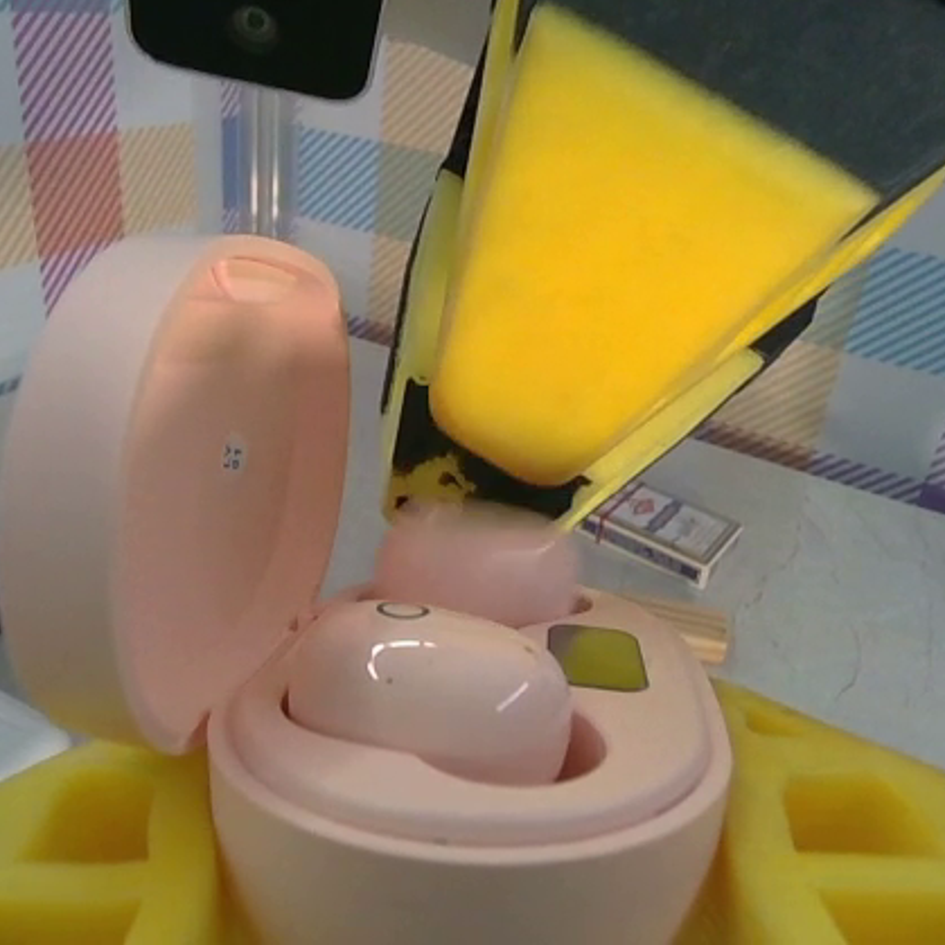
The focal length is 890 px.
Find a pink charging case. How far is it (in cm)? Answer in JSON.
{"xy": [138, 652], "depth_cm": 5.8}
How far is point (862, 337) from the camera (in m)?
0.692
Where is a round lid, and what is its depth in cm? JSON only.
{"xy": [163, 334], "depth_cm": 5.5}
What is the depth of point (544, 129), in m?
0.075
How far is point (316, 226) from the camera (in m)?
0.887
